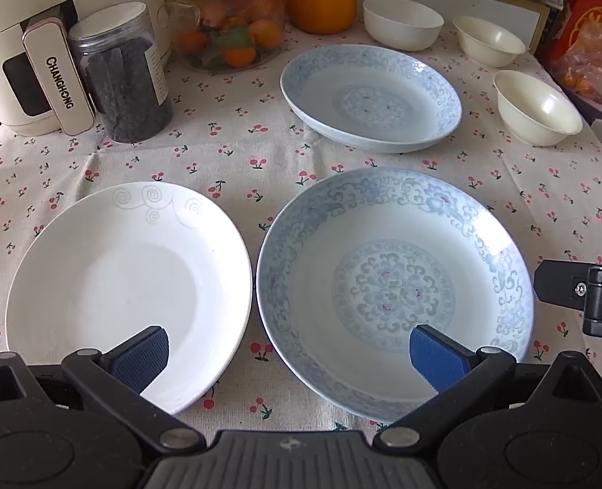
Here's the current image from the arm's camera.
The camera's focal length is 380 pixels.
So how far away from us is the fruit jar near (231, 25) in this picture?
It's 352 millimeters away.
So how far away from us is the large blue-patterned plate near (392, 287) in this picture?
It's 235 millimeters away.
So how far away from us is the white plate near (125, 292) in this picture?
It's 230 millimeters away.
So how far away from us is the air fryer near (40, 16) in this picture?
It's 218 millimeters away.
So how far away from us is pixel (99, 35) in this picture?
It's 226 millimeters away.
